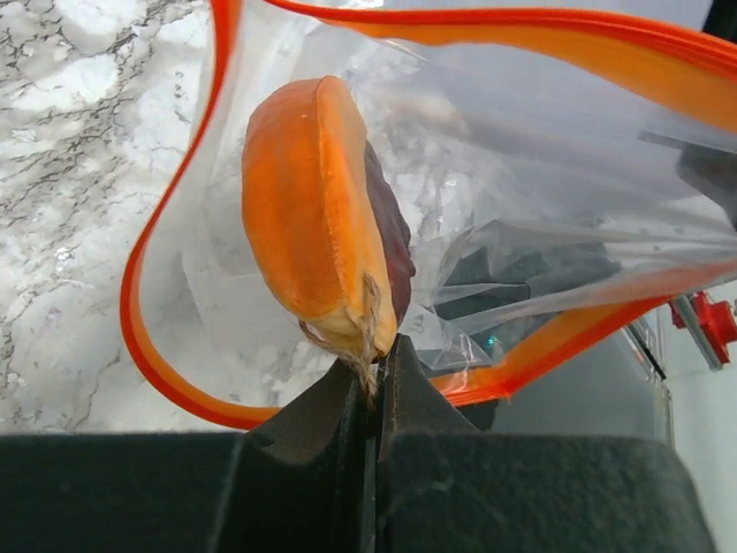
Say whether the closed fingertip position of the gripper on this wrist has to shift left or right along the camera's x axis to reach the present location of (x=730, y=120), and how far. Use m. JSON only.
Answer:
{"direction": "right", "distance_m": 0.066}

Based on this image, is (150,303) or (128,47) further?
(128,47)

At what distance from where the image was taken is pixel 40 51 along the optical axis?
0.301 meters

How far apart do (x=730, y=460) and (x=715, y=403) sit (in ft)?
1.039

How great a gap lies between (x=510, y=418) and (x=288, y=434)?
47.5cm

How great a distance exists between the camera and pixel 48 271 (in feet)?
0.862

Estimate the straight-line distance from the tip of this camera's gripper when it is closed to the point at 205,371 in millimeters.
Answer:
185

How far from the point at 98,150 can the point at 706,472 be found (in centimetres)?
269.2

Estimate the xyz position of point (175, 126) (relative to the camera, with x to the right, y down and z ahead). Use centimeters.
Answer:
(-13.0, -10.2, 34.8)

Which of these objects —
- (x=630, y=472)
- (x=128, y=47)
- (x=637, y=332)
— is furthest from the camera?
(x=637, y=332)

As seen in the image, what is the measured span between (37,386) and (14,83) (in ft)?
0.546

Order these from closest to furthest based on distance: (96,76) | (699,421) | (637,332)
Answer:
(96,76), (637,332), (699,421)

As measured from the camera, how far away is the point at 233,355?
0.318 metres

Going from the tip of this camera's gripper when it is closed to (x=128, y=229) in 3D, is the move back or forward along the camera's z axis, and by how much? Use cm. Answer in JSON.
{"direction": "forward", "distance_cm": 15.0}

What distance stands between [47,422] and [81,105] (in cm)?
18.2

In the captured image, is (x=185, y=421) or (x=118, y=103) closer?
(x=185, y=421)

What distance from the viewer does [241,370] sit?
1.041 ft

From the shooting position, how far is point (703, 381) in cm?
247.3

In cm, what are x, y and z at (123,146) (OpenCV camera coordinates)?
(-14.9, -7.9, 31.6)

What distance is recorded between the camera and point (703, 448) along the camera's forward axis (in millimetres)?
2230

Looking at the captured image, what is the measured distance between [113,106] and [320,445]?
0.320 m

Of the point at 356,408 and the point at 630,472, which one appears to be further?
the point at 356,408

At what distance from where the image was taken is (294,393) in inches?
13.34

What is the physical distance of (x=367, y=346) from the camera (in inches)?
4.62

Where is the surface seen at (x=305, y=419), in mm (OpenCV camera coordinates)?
(-10, 24, 84)

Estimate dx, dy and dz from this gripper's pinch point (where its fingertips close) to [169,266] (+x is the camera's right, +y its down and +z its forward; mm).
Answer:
(-121, -26, 158)

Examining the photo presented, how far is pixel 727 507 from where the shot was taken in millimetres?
2001
